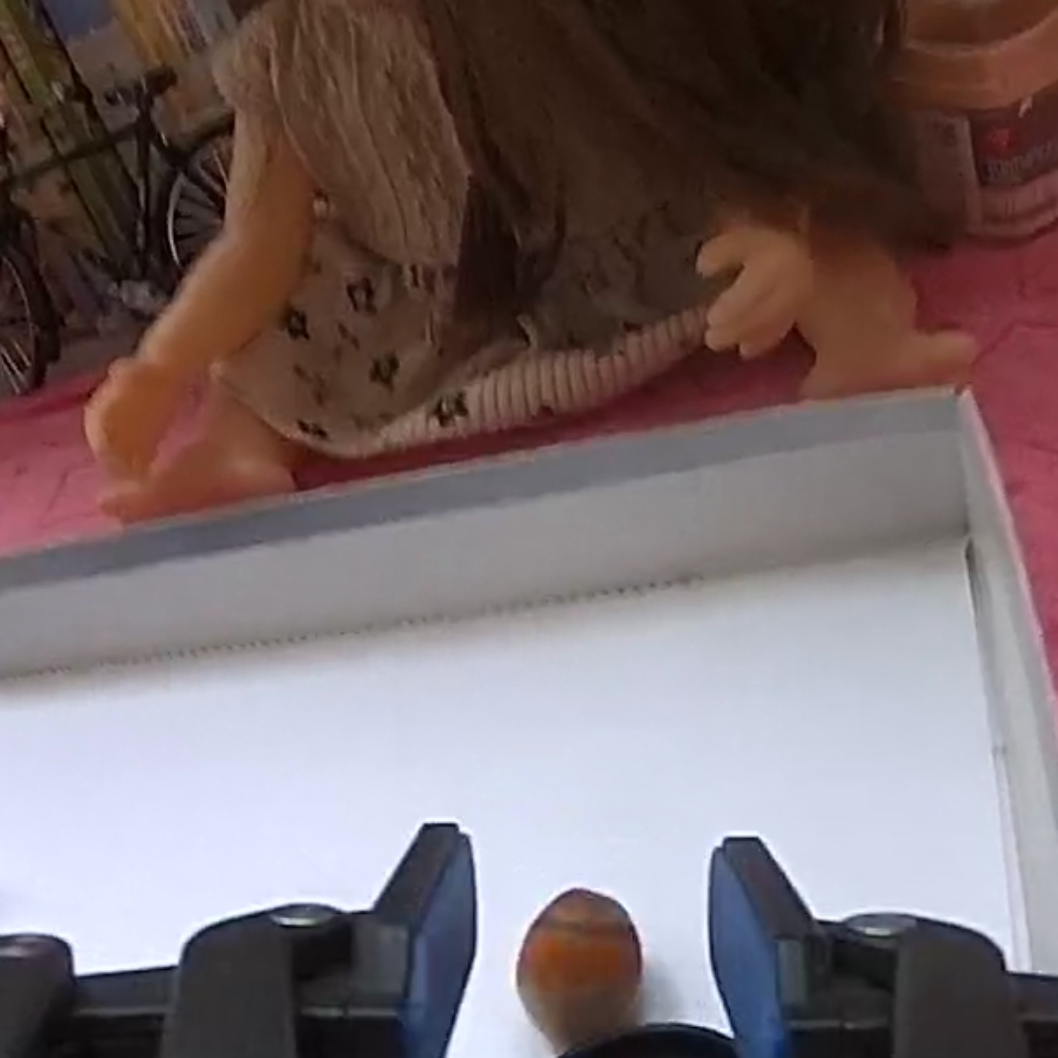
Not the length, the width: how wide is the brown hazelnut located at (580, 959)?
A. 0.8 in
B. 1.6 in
A
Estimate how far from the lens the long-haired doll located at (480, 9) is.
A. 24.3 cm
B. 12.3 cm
A
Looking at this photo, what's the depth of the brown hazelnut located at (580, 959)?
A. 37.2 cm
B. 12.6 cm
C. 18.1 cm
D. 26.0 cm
C
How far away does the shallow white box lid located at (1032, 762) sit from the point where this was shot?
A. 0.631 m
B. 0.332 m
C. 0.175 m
C
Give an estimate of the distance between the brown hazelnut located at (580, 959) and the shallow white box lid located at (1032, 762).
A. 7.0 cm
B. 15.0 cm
A
